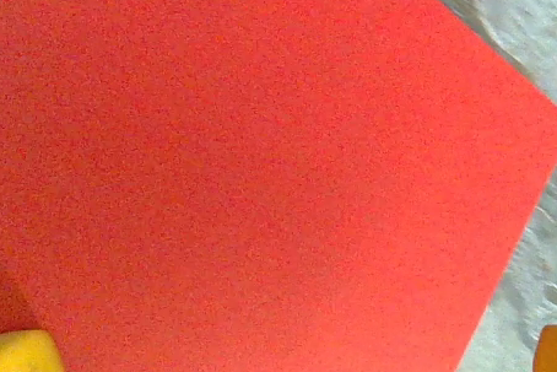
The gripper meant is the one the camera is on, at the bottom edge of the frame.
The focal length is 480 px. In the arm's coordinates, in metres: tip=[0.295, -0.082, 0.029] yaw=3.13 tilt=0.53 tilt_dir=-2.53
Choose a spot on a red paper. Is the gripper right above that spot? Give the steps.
Red paper: pixel (226, 157)
Going straight down, the gripper lands at: (253, 314)
Offset right in the image: about -0.005 m
Offset up in the image: about 0.036 m
Image right, in the arm's axes = (cos(yaw), sin(yaw)) = (cos(3.13), sin(3.13)) = (-1.000, 0.012)
Image up, in the arm's axes = (-sin(yaw), cos(yaw)) = (-0.012, -1.000)
Move = offset right * image right + offset up * image up = -0.005 * (-1.000, 0.012) + 0.036 * (-0.012, -1.000) = (0.005, -0.036) m
Goal = tip + move = (0.295, -0.082) + (0.005, -0.036) = (0.300, -0.118) m
Length of the move = sqrt(0.005^2 + (-0.036)^2) = 0.036 m
Lined up (within 0.02 m)? 0.036 >= 0.02, so no
